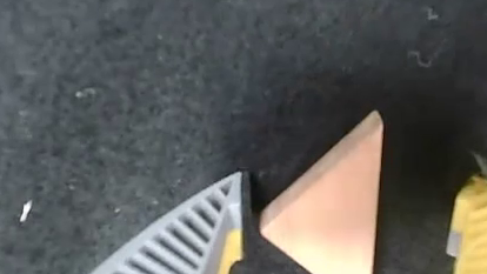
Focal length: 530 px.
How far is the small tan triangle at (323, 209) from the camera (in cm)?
11.2
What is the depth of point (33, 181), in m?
0.106
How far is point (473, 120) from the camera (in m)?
0.108
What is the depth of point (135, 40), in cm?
9.5
